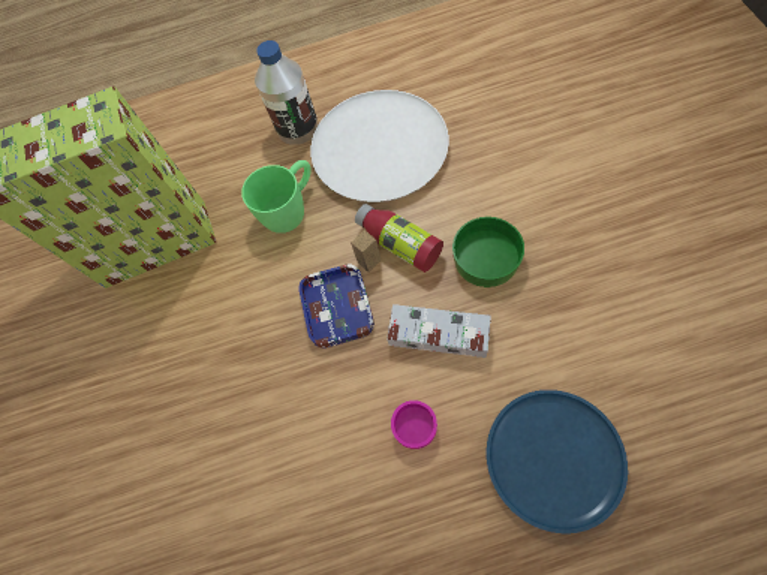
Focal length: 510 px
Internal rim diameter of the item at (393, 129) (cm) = 20
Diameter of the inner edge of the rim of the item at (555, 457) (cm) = 14
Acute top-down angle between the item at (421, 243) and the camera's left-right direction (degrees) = 37
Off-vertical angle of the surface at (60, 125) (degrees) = 90
